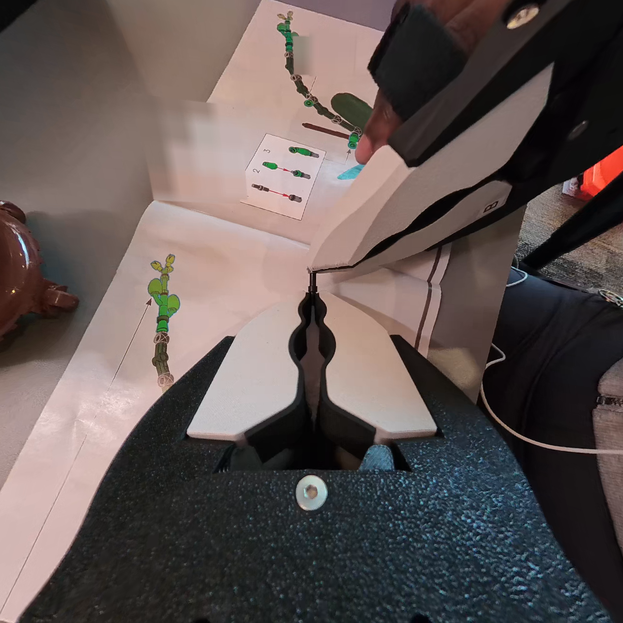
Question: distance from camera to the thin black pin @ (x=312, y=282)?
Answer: 13.5 cm

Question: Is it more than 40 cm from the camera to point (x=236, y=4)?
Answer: no

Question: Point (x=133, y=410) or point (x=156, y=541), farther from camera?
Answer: point (x=133, y=410)

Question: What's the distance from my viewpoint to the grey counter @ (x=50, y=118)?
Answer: 16.6 cm

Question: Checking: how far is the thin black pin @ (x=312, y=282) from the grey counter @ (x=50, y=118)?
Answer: 20.0 cm

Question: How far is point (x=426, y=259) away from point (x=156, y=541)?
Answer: 16.6 cm

